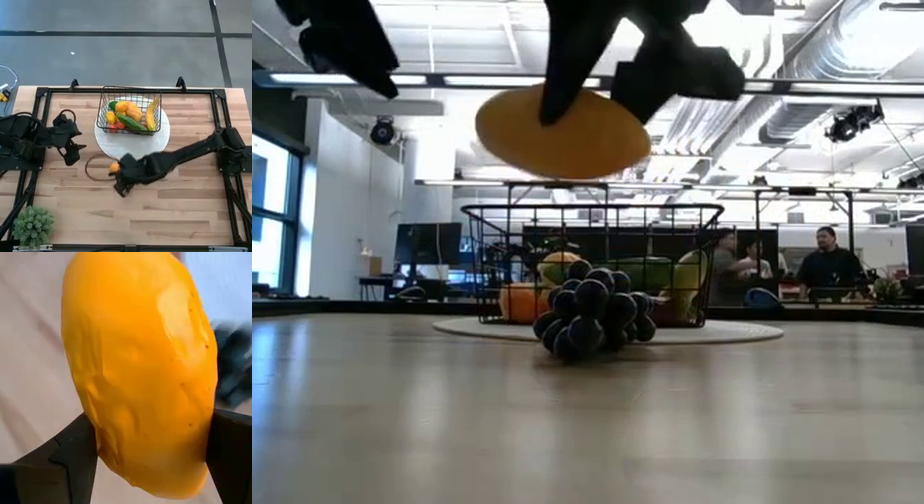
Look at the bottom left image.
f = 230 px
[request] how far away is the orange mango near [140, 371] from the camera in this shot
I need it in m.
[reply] About 0.078 m.
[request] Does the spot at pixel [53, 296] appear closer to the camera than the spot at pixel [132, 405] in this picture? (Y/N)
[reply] N.
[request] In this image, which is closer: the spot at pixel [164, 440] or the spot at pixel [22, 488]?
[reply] The spot at pixel [22, 488].
